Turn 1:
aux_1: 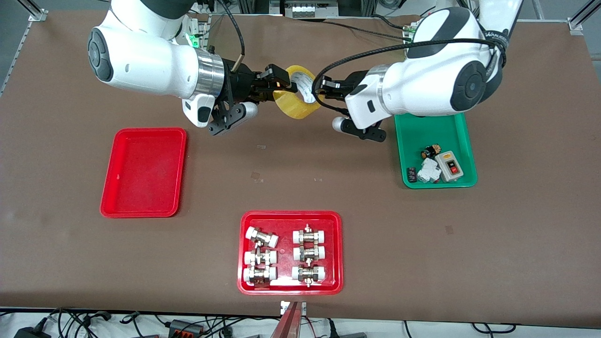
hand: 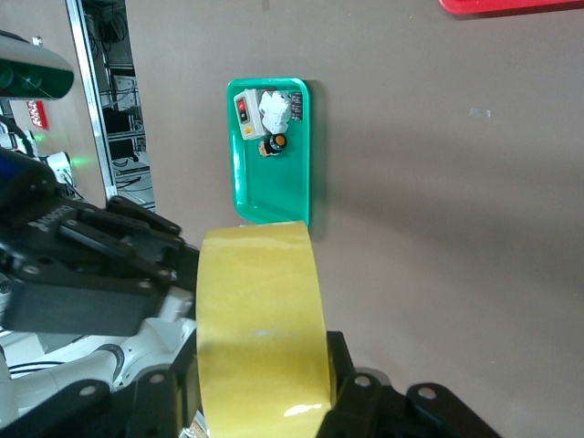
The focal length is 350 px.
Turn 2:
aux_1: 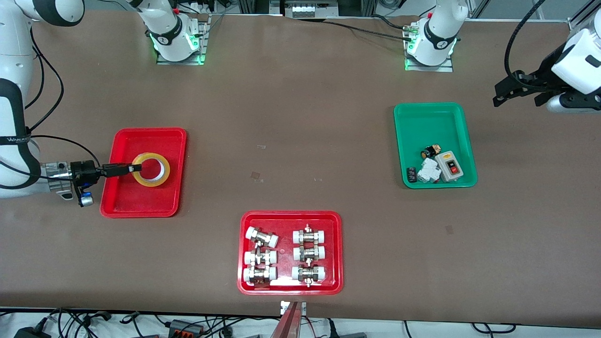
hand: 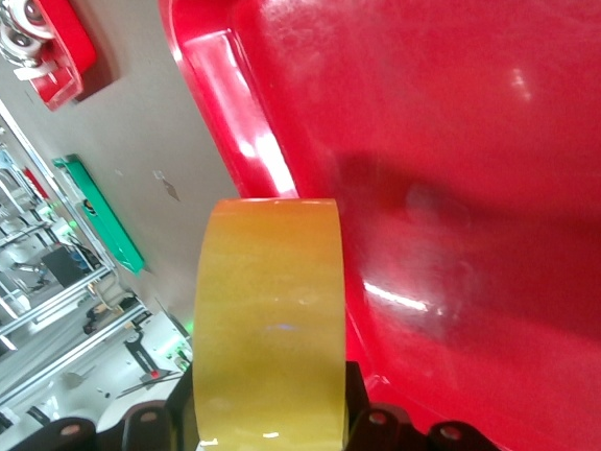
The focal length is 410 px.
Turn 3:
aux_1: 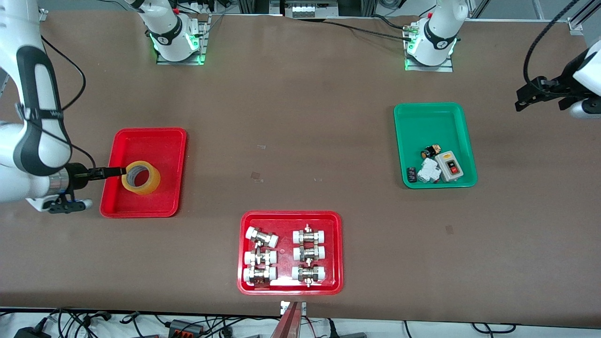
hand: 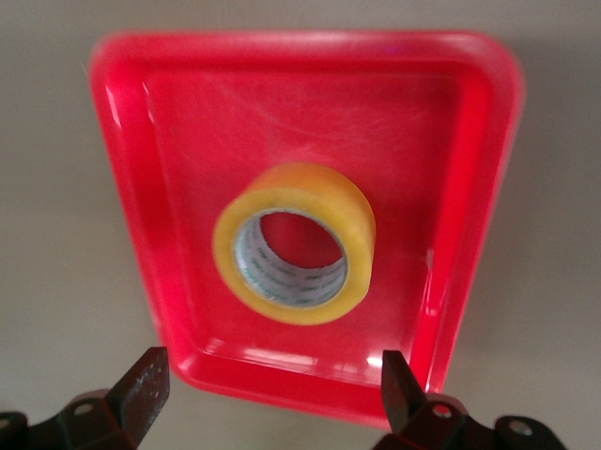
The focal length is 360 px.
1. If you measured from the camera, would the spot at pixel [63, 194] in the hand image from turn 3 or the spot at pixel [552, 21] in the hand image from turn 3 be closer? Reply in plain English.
Looks like the spot at pixel [552, 21] in the hand image from turn 3.
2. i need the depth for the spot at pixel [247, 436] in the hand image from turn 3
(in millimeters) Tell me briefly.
461 mm, roughly.
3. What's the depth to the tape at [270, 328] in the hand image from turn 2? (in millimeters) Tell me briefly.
Approximately 122 mm.
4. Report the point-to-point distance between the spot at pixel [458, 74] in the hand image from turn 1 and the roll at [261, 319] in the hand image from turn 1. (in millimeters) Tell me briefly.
roughly 475 mm
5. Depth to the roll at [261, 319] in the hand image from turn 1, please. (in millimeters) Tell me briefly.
Around 162 mm.
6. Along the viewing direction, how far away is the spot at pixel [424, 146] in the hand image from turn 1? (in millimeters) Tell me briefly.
Roughly 549 mm from the viewpoint.
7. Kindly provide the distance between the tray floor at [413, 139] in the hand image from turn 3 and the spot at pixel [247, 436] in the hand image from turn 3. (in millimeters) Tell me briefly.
Looks like 419 mm.
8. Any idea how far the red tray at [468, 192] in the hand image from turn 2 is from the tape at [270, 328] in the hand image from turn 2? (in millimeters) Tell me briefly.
100 mm
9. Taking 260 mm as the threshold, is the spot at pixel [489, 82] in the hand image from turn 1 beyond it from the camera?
yes
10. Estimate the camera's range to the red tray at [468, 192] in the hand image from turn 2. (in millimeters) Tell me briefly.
About 165 mm.
